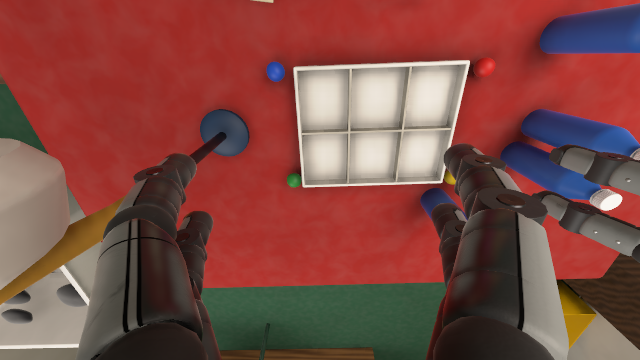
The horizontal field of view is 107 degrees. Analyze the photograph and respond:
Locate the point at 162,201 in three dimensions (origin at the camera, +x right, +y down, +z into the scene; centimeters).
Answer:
(-5.6, 0.8, 8.4)

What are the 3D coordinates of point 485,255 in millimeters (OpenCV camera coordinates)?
(38, 17, 54)

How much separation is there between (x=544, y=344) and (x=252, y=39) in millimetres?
449

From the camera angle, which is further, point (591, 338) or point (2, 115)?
point (591, 338)

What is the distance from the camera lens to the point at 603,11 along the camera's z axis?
30.3 cm

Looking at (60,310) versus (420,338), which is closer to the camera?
(60,310)

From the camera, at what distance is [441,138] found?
45.4cm

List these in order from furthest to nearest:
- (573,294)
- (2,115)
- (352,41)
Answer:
(573,294) → (2,115) → (352,41)

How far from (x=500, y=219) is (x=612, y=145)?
422mm

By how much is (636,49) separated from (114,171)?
2.714 feet

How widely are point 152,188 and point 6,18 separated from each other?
0.566m

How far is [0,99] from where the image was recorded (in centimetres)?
116.0

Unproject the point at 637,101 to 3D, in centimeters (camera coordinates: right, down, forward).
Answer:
(56.9, -14.1, 42.7)

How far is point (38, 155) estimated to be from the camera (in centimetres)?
12.2

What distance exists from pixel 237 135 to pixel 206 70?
116 millimetres

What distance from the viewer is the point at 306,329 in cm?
203.4

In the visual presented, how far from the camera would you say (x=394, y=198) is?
521 mm

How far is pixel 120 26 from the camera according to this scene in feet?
1.224

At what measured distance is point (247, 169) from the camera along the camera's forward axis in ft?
1.600

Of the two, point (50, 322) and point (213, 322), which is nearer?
point (50, 322)

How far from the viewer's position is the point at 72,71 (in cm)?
40.3

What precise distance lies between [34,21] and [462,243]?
62.9 cm

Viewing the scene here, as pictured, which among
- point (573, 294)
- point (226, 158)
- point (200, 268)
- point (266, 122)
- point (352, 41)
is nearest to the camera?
point (200, 268)
